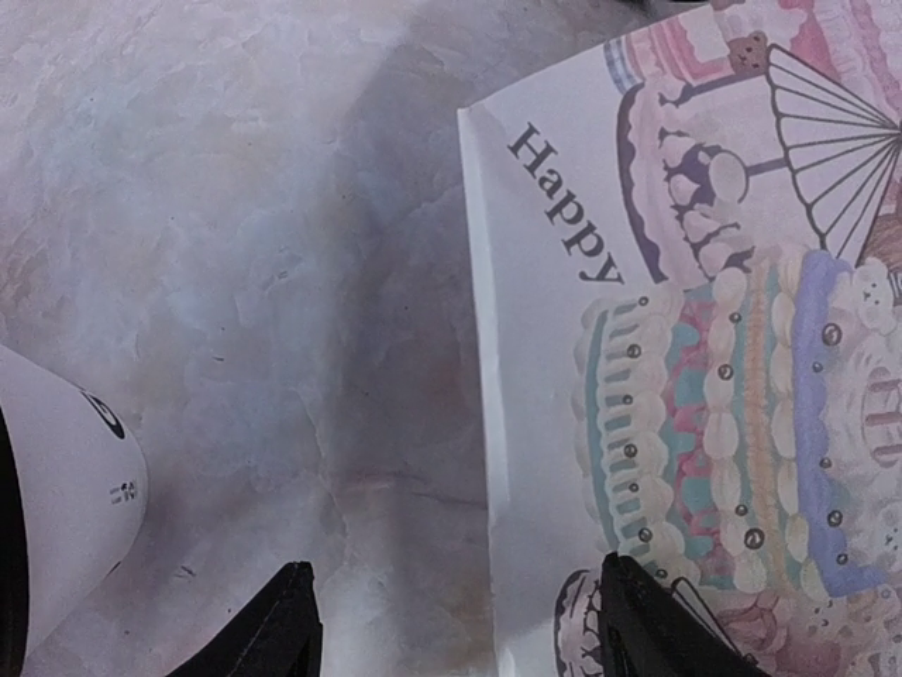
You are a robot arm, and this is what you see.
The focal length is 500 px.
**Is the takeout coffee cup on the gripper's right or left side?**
left

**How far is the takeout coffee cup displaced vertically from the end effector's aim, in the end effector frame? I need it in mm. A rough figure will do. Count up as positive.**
29

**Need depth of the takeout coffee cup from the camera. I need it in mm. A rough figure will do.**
77

